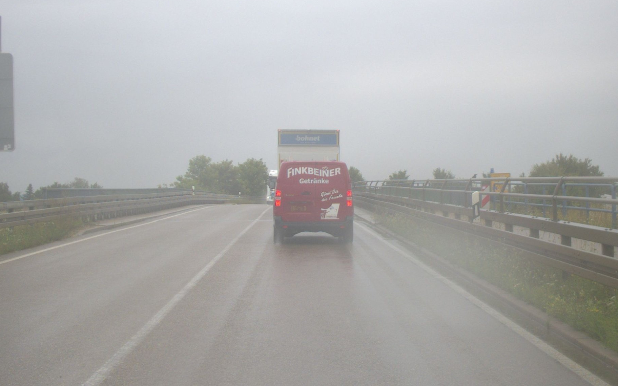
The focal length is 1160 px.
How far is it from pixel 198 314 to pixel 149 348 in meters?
2.68

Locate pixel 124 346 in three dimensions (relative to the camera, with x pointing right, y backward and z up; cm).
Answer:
(-164, -1031, -135)

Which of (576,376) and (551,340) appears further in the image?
(551,340)

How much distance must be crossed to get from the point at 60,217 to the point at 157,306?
16.2 metres

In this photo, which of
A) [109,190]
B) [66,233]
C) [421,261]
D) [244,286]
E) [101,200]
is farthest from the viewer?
[109,190]

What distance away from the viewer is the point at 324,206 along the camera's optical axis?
1011 inches

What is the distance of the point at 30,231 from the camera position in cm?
2781

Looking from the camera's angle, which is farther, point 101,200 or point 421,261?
point 101,200

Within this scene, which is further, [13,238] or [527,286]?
[13,238]

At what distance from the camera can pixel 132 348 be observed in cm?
1018

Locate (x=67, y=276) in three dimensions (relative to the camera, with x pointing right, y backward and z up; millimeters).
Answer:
(-3597, -17312, -1243)

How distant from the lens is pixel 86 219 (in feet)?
102

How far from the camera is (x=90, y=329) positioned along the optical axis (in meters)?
11.5

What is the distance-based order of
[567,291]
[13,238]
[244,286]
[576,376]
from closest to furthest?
1. [576,376]
2. [567,291]
3. [244,286]
4. [13,238]

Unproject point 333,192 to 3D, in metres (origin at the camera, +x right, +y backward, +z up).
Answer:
(0.54, -25.71, 0.01)

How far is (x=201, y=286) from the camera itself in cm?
1586

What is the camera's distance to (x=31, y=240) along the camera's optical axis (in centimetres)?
2431

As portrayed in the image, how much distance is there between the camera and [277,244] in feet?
85.0

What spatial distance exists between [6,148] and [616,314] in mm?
20451

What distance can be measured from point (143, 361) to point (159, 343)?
1029 millimetres

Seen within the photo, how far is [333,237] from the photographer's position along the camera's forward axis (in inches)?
1017

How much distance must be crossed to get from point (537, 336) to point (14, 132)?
2010 centimetres

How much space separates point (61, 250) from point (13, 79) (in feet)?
21.9
